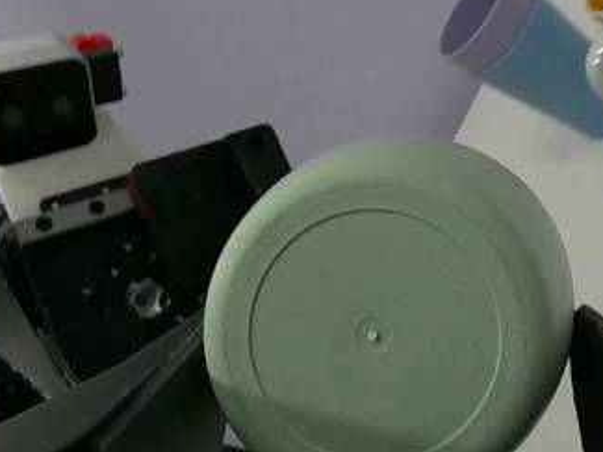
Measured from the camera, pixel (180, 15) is 83 cm away.
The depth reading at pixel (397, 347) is 11 cm.
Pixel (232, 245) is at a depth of 11 cm.
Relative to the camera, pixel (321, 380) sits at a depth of 11 cm.
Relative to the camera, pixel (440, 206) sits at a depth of 10 cm.
